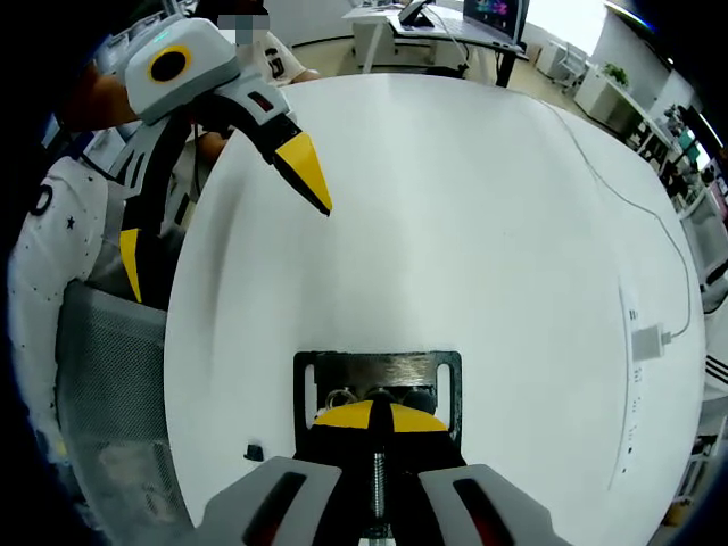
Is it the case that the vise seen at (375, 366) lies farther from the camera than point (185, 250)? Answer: no
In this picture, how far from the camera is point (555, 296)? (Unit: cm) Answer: 19.6 cm
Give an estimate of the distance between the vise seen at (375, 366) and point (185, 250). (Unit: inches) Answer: 10.6 in
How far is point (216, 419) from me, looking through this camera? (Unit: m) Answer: 0.176 m
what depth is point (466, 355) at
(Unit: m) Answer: 0.187 m
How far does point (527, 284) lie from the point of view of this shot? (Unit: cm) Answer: 20.1 cm
